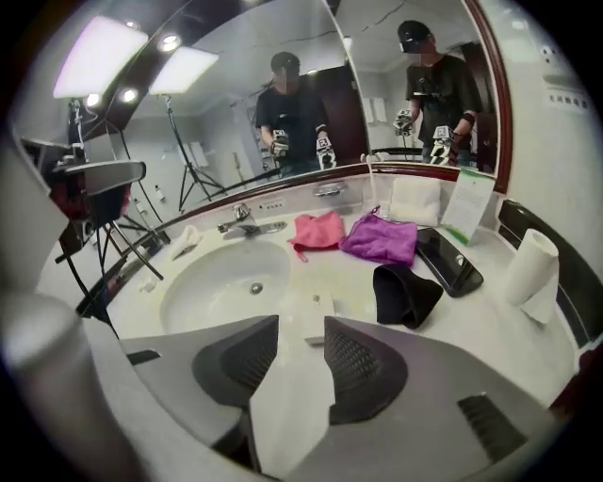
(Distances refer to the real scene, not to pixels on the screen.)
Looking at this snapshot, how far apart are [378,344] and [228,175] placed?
92.30 inches

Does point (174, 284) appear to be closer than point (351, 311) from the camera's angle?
No

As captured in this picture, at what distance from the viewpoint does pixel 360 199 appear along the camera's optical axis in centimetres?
45.8

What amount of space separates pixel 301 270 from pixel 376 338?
21.8cm

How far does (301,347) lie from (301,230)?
0.282 m

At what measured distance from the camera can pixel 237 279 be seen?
50.5cm

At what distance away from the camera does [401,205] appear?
32.6 centimetres

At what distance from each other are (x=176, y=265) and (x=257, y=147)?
2.207 metres

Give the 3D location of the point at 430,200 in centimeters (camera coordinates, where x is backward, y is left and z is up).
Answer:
(-27.1, -31.0, 10.8)

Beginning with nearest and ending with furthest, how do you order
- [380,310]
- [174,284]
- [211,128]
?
[380,310]
[174,284]
[211,128]

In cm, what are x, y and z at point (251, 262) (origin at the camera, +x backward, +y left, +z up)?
(-48.8, 18.7, -6.5)

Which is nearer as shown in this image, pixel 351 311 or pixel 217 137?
pixel 351 311

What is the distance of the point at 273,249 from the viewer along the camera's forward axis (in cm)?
41.3

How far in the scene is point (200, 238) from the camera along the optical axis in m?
0.590

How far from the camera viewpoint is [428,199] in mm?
274

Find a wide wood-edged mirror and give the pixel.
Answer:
[218,123]

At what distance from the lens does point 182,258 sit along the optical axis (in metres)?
0.482

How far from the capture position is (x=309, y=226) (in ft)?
1.243
